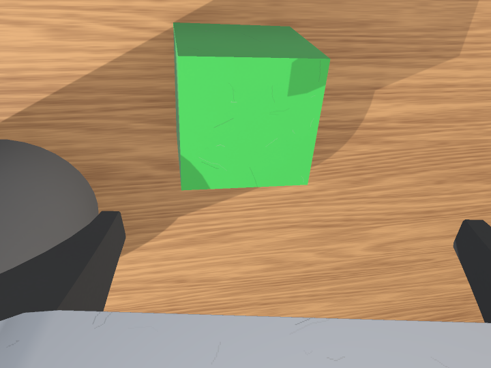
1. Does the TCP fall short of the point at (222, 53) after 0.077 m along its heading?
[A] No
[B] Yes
[A]
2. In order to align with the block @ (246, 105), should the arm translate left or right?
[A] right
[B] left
[B]
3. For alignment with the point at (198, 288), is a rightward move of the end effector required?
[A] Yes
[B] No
[B]
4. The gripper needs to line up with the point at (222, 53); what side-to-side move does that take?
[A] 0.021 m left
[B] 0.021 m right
[A]
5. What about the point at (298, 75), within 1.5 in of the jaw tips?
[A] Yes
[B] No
[B]
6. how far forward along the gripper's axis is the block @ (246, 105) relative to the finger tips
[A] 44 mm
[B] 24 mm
[A]
